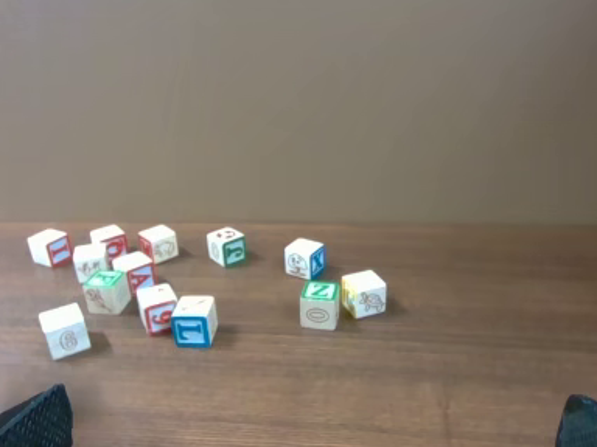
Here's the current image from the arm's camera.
Query: Scanning this image left to right, as in English, would you reach the bee cube at pixel <108, 291> before or after the centre?
Result: before
Query: Would the pale cube at pixel <62, 322> have to move rightward in the picture to reach its centre?
Result: yes
Query: If a tape measure were stretched from the blue-edged cube at pixel <193, 315> to the pale cube at pixel <62, 322>, which way would it unroll in the image, right or left?
Result: left
Query: When listing objects in order starting from the image's left edge, does the blue-edged cube at pixel <193, 315> come after or before the gripper?
Result: before
